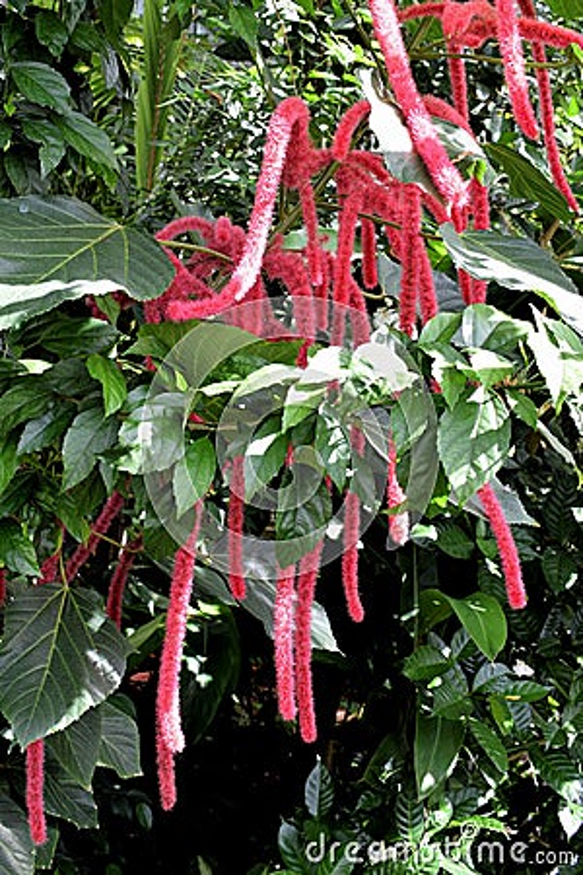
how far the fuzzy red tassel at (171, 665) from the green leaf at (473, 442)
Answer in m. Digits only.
0.32

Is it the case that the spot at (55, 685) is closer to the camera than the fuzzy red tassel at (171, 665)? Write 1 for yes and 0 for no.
0

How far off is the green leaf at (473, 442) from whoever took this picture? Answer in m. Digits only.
1.42

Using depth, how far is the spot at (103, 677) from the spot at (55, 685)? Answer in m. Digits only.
0.06

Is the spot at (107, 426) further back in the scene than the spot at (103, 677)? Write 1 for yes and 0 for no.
0

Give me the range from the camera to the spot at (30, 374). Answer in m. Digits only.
1.60

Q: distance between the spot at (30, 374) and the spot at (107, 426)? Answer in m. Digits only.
0.11

